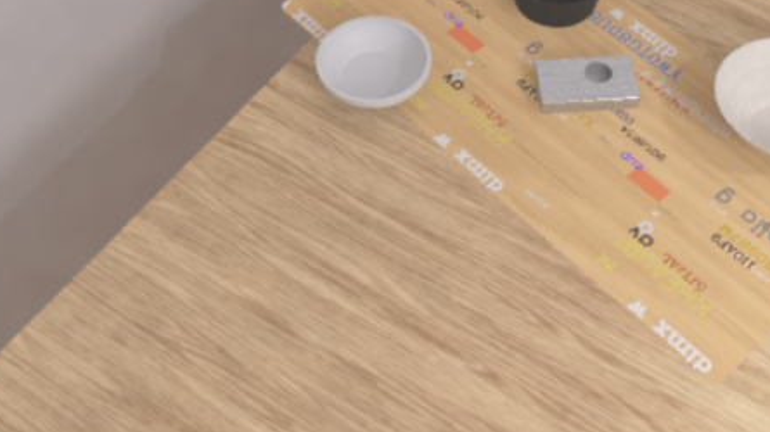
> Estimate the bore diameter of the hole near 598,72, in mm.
28
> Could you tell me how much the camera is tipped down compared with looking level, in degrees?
56
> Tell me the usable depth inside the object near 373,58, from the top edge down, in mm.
27
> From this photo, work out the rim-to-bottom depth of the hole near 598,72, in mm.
14
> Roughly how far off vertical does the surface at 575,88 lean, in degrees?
90
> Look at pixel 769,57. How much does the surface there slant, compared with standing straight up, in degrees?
36
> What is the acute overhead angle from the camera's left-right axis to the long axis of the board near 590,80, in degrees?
3
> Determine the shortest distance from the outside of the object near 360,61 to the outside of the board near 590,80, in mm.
105
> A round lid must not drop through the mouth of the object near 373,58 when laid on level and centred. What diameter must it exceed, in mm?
106
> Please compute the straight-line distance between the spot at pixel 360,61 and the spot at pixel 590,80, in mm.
233
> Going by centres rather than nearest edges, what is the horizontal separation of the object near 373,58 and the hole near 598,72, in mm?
223
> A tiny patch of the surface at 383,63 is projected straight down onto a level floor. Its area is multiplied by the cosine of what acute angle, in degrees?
0
